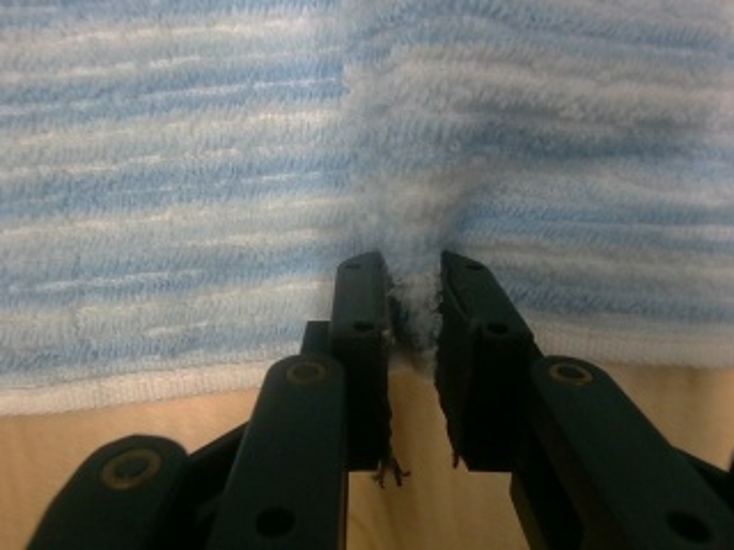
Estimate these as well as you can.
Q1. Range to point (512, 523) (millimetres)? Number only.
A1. 126

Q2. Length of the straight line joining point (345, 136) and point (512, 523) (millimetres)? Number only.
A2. 103

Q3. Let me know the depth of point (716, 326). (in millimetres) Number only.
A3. 101

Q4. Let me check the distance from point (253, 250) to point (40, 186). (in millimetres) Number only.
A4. 41

